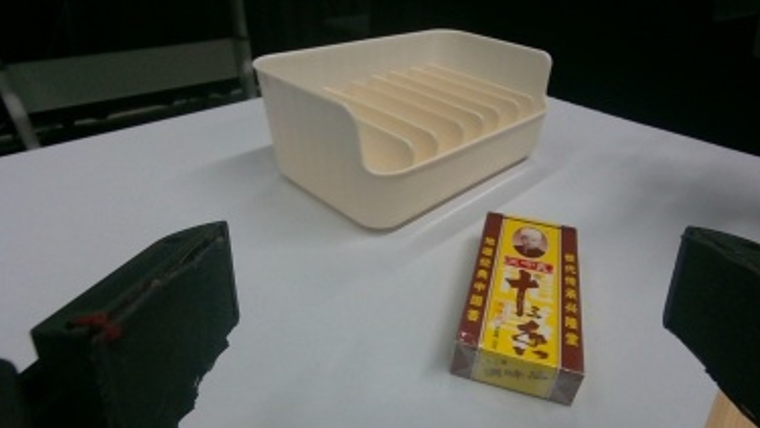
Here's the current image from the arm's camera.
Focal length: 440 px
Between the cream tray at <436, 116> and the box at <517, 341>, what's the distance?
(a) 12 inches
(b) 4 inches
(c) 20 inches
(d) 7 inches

(d)

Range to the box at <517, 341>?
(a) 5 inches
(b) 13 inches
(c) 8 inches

(c)

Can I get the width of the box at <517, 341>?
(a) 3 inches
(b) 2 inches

(b)

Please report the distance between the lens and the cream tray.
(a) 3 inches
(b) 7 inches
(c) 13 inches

(c)

